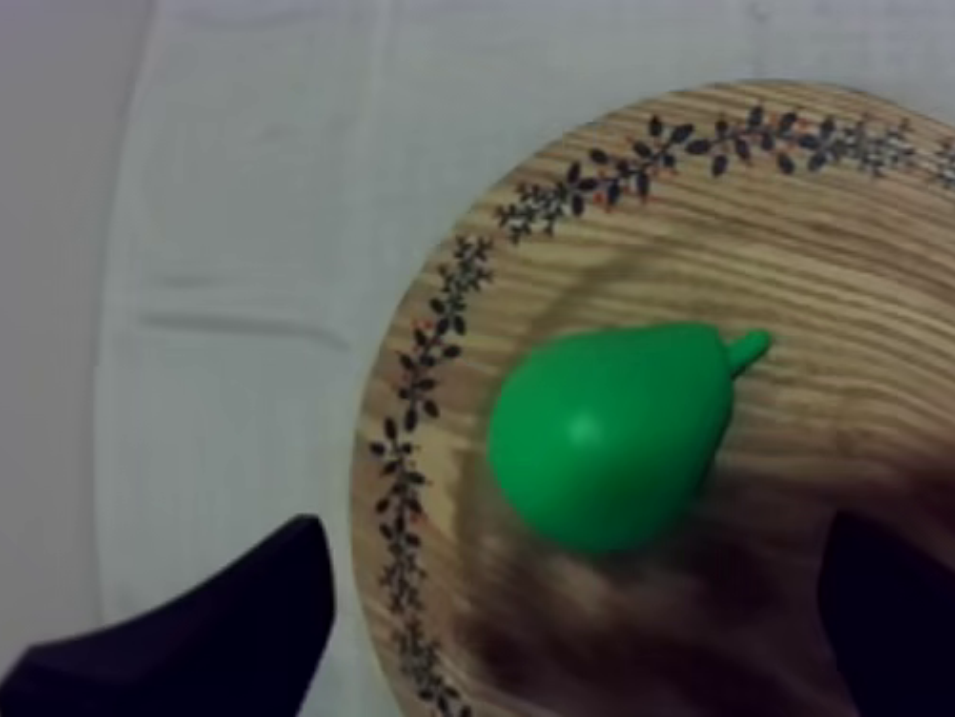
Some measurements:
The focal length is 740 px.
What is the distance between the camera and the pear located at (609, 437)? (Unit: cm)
22.2
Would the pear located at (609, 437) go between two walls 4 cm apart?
No
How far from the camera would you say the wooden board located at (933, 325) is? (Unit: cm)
23.1
